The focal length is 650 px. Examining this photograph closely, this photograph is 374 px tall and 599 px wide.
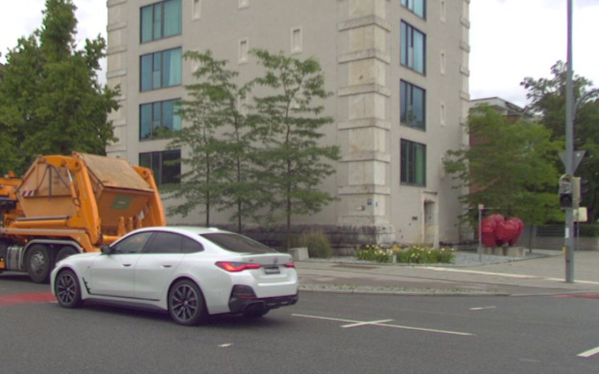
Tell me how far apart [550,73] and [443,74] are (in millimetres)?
20951

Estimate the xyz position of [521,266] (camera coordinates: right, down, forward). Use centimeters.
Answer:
(909, 324, 2850)

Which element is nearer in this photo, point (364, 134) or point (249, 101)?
point (364, 134)

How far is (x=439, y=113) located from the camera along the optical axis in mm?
36900

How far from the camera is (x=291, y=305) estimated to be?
8587mm

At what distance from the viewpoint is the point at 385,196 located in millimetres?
30622

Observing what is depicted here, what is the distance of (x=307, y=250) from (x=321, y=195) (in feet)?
56.7

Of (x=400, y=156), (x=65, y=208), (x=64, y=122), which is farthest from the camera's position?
(x=400, y=156)

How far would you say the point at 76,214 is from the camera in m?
16.0

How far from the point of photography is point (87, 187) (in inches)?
620

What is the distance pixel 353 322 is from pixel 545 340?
110 inches

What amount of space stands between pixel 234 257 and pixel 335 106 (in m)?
22.4

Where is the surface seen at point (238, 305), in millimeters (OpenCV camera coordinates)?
(-856, 1587, 8948)

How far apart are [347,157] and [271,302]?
22.1 m

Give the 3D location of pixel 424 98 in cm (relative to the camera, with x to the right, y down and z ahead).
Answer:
(636, -441, 3517)

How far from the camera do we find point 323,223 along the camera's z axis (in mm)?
30850

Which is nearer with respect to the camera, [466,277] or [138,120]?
[466,277]

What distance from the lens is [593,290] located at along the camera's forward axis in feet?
64.0

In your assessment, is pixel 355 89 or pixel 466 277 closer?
pixel 466 277

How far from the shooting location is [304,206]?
27.6 meters

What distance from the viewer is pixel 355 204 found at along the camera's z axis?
30098 millimetres

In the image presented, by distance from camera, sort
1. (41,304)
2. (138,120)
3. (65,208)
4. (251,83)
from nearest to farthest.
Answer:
(41,304) → (65,208) → (251,83) → (138,120)

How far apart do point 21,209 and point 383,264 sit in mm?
13776
